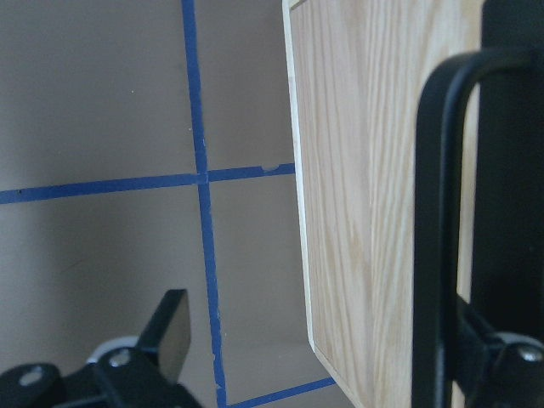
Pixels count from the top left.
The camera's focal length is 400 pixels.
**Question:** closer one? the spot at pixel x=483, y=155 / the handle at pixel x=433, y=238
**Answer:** handle at pixel x=433, y=238

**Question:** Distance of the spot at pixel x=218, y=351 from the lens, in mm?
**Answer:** 377

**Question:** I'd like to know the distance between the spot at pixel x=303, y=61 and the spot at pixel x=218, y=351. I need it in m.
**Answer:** 0.271

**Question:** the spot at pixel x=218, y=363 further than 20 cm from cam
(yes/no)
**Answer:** Yes

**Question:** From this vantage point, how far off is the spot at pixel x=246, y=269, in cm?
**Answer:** 37.0

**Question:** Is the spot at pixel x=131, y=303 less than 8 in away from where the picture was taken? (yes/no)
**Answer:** No

